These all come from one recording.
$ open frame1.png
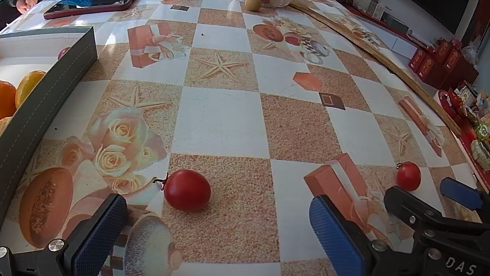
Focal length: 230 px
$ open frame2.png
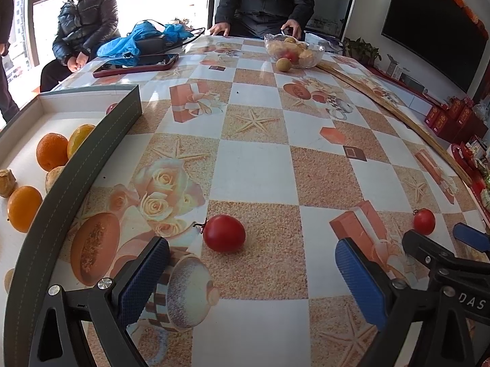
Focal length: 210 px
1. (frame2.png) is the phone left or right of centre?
left
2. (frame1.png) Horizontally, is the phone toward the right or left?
left
